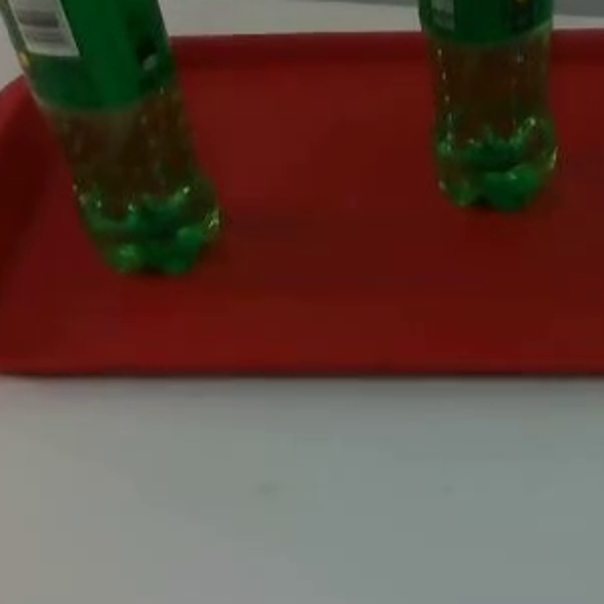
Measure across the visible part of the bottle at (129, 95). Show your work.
True span ≈ 5.6 cm
Opposite edges: (51, 124), (177, 78)
Span in pixels = sqrt((177 - 51)^2 + (124 - 78)^2) = 134 px
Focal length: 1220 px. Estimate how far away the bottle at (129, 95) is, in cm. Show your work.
Depth = focal length * true span / span in pixels = 1220 * 5.6 / 134 = 51.0 cm
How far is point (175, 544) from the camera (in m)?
0.48
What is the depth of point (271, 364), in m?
0.53
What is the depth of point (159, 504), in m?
0.50
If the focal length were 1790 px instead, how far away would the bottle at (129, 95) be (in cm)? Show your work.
Depth = focal length * true span / span in pixels = 1790 * 5.6 / 134 = 74.8 cm
